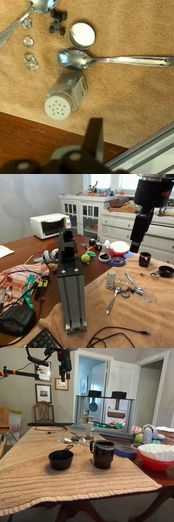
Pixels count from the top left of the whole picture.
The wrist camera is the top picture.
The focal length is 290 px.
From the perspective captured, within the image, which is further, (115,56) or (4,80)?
(4,80)

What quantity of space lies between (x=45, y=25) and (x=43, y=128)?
20.5 cm

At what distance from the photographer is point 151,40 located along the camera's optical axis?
1.546ft

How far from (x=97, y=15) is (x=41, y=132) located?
0.26m

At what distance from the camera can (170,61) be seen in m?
0.47

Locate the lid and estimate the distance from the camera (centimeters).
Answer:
(82, 35), 49.0 centimeters

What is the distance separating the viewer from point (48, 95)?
44.8 centimetres

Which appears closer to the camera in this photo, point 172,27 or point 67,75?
point 172,27

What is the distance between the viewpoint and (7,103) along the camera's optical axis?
0.57 metres

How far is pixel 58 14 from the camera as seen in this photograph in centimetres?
47.9

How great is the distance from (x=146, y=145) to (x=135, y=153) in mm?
27

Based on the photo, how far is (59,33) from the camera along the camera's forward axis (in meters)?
0.49

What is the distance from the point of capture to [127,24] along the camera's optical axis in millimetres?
467

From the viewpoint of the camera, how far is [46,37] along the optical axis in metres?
0.50

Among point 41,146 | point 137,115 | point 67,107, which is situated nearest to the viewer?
point 67,107

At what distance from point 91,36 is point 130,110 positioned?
0.501ft

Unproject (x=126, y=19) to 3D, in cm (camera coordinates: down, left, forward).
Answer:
(-10.8, -6.4, 46.4)

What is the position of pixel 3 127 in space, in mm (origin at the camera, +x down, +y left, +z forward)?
(81, 165, 603)

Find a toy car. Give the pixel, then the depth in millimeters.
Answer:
(57, 22), 480 millimeters
